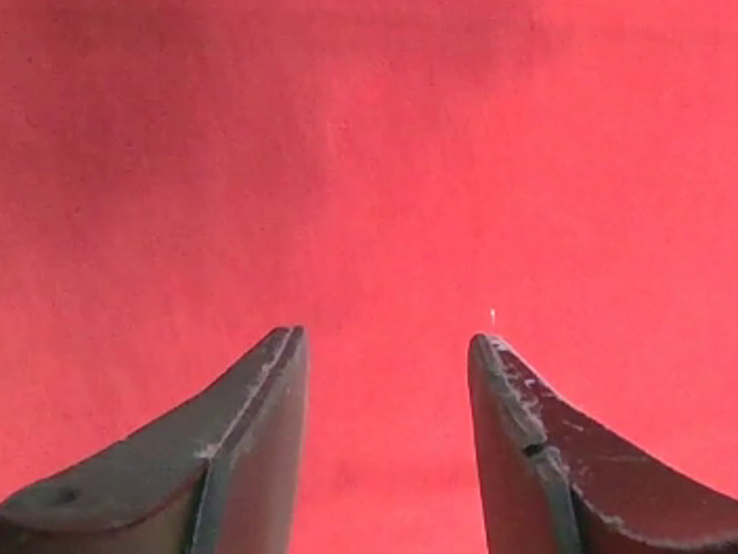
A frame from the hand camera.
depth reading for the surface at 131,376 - 7.7 inches.
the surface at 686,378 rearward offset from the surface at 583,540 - 8.2 inches.
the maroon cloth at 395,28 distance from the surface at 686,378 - 6.4 inches.
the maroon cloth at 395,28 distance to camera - 7.4 inches.
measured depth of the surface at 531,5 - 7.7 inches.
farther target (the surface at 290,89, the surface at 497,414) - The surface at 290,89.
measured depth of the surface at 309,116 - 7.4 inches.
